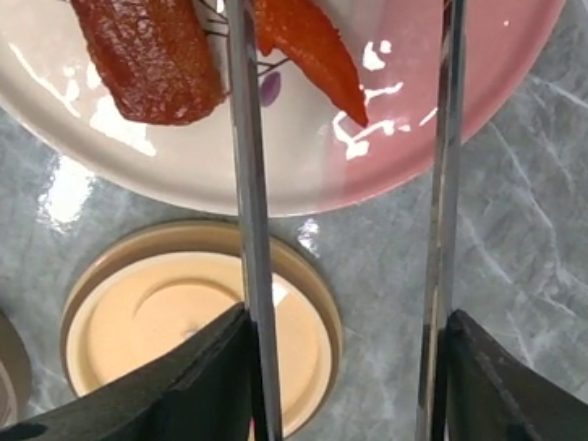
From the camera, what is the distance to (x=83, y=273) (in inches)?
10.21

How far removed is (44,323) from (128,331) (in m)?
0.037

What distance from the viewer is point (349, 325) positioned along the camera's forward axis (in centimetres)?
27.5

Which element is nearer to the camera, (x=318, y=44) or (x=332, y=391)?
(x=318, y=44)

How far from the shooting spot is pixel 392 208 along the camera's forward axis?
252 mm

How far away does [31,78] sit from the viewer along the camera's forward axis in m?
0.222

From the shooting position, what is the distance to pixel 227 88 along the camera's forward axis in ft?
0.735

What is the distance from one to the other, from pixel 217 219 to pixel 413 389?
0.123 meters

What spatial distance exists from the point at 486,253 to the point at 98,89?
16.2 centimetres

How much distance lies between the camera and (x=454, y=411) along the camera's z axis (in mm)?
117

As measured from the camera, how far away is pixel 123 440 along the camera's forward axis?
2.94 inches

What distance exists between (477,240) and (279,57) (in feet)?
0.362

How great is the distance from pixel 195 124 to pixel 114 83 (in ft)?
0.100

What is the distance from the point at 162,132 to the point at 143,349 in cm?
9.2

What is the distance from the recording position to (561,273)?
266 mm

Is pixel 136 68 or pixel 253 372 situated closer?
pixel 253 372

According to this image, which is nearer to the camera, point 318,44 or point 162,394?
point 162,394

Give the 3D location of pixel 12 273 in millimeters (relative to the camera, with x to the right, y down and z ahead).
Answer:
(-109, 21, 263)

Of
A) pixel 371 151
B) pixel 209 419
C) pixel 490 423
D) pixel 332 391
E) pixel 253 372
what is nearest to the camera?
pixel 490 423

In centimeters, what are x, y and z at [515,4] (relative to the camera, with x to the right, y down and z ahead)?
(7.6, -7.4, 21.1)

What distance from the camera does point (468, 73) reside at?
0.221 m

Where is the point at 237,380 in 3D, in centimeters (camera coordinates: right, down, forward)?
(-1.1, 3.1, 12.3)

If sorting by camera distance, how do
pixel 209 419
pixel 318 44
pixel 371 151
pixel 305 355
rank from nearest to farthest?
1. pixel 209 419
2. pixel 318 44
3. pixel 371 151
4. pixel 305 355
